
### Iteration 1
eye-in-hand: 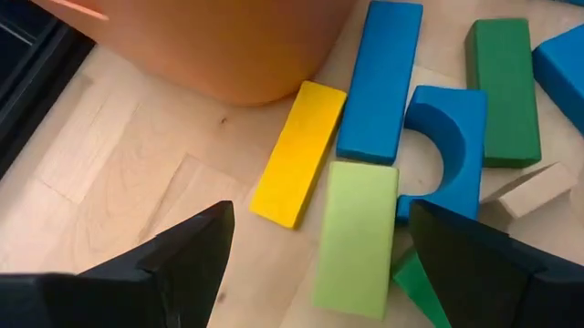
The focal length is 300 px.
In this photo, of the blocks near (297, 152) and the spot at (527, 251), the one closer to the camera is the spot at (527, 251).
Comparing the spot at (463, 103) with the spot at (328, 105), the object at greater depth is the spot at (328, 105).

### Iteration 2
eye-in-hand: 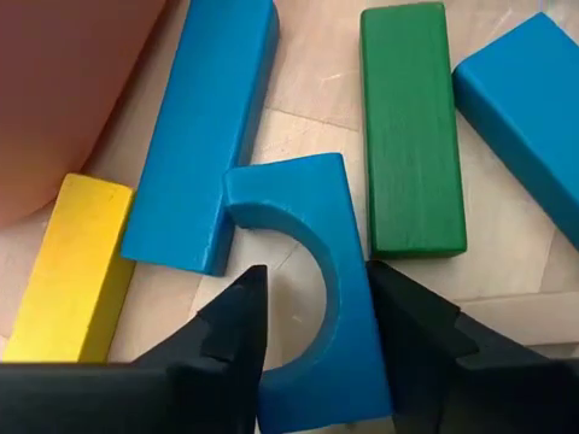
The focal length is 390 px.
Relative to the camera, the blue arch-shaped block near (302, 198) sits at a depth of 9.9 cm.
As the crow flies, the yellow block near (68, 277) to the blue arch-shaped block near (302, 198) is 7.6 cm.

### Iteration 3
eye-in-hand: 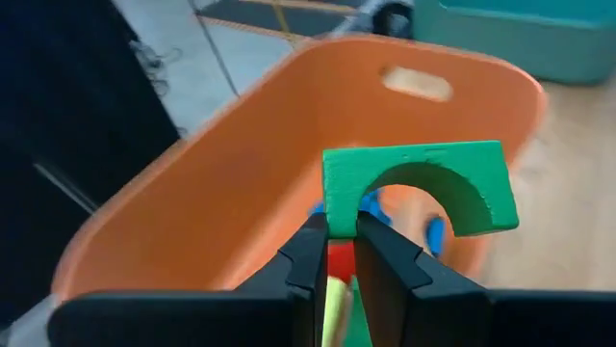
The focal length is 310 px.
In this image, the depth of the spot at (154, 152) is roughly 137.9 cm.
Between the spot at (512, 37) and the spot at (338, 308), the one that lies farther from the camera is the spot at (512, 37).
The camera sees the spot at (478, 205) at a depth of 10.0 cm.
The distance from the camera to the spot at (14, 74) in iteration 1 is 19.6 cm.
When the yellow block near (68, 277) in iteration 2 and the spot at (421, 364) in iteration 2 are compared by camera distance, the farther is the yellow block near (68, 277) in iteration 2.

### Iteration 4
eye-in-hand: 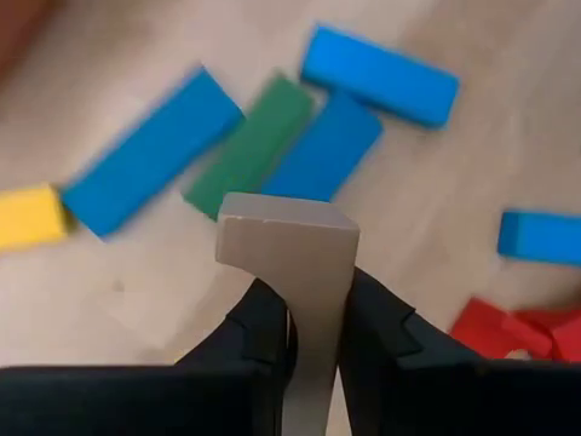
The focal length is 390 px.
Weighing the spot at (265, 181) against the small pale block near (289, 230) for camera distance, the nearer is the small pale block near (289, 230).
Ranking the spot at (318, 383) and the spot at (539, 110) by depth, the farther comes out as the spot at (539, 110).
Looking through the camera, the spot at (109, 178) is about 17.8 cm away.
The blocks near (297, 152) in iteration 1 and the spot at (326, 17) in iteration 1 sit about 6.6 cm from each other.
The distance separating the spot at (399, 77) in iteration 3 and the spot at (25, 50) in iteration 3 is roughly 106.1 cm.
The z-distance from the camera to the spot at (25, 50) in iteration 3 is 87.9 cm.
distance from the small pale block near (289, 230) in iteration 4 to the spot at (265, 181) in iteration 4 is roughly 10.8 cm
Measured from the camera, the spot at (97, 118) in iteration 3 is 110.9 cm away.
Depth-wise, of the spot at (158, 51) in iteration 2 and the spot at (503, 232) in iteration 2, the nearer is the spot at (503, 232) in iteration 2.
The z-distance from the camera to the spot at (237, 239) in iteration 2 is 12.5 cm.
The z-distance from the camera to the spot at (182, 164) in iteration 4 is 18.3 cm.
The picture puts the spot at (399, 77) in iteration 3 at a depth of 43.1 cm.
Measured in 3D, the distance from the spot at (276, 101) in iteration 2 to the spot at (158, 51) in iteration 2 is 5.1 cm.
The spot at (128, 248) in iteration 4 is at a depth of 19.5 cm.
